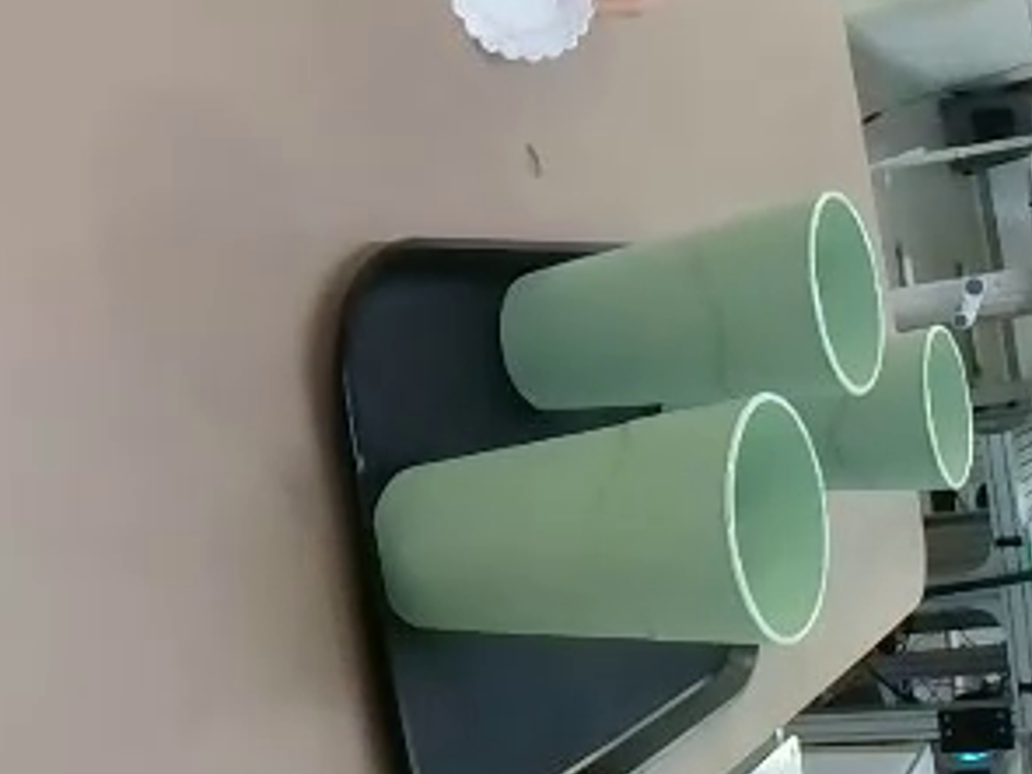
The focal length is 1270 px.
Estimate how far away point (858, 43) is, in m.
4.44
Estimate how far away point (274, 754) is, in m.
0.42
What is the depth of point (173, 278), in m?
0.40
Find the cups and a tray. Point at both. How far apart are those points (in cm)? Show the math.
Cups: pixel (603, 520), depth: about 41.7 cm
Tray: pixel (547, 730), depth: about 56.5 cm
Gap across the image: about 12.1 cm
Depth gap = 56.5 - 41.7 = 14.8 cm
Distance = sqrt(gap across the image^2 + depth gap^2) = sqrt(12.1^2 + 14.8^2) = 19.1 cm
